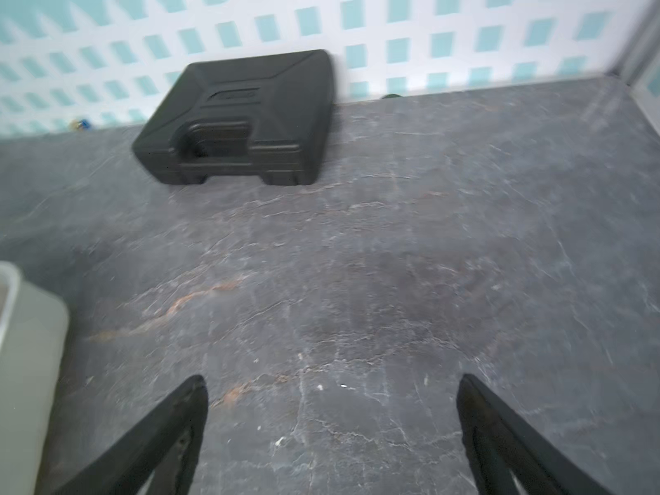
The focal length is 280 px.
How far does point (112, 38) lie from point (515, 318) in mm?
622

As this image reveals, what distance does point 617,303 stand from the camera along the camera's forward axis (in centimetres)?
22.3

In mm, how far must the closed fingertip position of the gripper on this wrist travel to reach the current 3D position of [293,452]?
159

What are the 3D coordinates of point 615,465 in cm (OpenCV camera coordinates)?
(18.4, 13.1, 17.9)

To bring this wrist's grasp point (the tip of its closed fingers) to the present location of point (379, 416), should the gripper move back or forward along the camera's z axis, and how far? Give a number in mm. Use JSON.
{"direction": "forward", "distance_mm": 121}

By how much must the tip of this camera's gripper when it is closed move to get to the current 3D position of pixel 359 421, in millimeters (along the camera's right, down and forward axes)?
(21, 78, 122)

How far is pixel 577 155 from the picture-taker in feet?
0.983

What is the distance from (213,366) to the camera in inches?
10.29

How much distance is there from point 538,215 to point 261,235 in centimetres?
29.4

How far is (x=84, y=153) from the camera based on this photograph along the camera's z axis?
0.493m

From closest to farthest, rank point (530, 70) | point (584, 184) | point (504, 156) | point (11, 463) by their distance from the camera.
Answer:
point (11, 463) → point (584, 184) → point (504, 156) → point (530, 70)

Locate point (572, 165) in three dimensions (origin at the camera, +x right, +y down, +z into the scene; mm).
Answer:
(264, -83, 295)

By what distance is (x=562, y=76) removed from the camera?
0.366 m

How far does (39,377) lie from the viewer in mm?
247

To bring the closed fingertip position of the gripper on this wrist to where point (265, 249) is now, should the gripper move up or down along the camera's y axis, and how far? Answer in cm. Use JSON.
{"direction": "up", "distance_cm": 4.7}

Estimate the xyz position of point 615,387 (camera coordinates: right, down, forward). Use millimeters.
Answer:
(205, 93, 197)

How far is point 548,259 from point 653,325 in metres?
0.078

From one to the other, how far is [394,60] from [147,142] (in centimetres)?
34.7

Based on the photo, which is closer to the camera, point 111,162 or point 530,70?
point 530,70

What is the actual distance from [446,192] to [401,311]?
5.53 inches

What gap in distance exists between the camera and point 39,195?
1.488ft

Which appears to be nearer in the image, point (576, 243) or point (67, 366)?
point (576, 243)

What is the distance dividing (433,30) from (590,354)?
38.1 cm

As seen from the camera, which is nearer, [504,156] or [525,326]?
[525,326]

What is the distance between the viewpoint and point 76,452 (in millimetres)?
248

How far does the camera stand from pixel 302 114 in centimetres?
31.1

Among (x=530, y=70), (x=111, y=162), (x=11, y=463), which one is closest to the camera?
(x=11, y=463)
